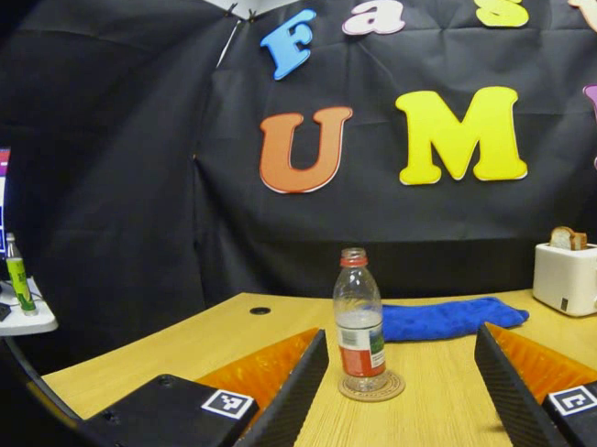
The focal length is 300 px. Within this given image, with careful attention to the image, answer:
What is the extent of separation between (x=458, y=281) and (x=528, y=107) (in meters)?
0.573

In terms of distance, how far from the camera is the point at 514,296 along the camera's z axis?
53.7 cm

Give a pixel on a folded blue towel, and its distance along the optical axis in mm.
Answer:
[447,319], 460 mm

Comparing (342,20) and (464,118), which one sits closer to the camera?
(464,118)

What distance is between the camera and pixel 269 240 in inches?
33.39

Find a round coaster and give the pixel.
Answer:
(372, 387)

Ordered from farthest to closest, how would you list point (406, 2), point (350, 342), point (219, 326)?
point (406, 2), point (219, 326), point (350, 342)

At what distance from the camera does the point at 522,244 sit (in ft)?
1.838

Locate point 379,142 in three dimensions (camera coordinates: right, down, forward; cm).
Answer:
(20.3, -24.4, 72.2)

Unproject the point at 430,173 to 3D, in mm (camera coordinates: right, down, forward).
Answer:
(322, -143, 661)

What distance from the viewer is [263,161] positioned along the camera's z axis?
867 millimetres

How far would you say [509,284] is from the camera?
580mm

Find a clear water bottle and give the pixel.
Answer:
[359,325]

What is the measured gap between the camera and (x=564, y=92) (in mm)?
473

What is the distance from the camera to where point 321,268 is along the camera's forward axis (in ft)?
2.572

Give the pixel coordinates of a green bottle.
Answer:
(17, 283)

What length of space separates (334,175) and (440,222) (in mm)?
313

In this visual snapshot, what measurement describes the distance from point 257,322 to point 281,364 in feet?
1.653

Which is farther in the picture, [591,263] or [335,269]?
[335,269]

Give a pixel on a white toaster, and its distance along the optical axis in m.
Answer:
[574, 278], 0.340 m

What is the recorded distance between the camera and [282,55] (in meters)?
0.908

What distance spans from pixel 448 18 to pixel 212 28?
93.6cm
